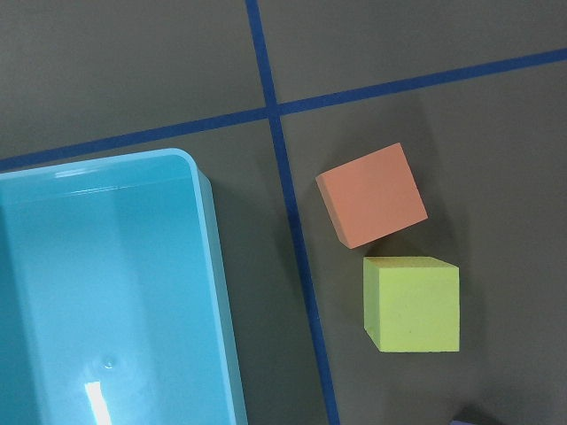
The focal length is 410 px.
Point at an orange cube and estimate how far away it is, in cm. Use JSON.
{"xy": [372, 194], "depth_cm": 30.6}
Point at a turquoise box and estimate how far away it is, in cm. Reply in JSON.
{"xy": [89, 283], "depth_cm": 36.5}
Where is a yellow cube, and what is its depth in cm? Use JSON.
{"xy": [412, 304], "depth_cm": 31.2}
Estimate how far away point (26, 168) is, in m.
0.36
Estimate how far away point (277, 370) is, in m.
0.37
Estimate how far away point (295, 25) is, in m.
0.36
